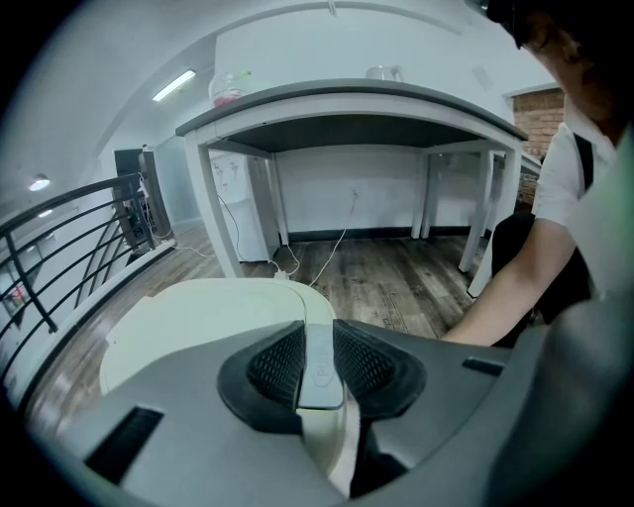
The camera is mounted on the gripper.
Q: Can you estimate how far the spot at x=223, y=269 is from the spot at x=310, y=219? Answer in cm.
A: Approximately 80.2 centimetres.
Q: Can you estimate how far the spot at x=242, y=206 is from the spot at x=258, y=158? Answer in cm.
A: Approximately 32.9 centimetres.
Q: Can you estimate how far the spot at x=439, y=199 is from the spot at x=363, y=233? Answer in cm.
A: Approximately 71.8 centimetres.
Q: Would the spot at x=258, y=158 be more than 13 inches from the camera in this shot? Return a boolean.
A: True
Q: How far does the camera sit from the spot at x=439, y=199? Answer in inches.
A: I'd say 39.9 inches.
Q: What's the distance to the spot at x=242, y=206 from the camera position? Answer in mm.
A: I'd estimate 837 millimetres.
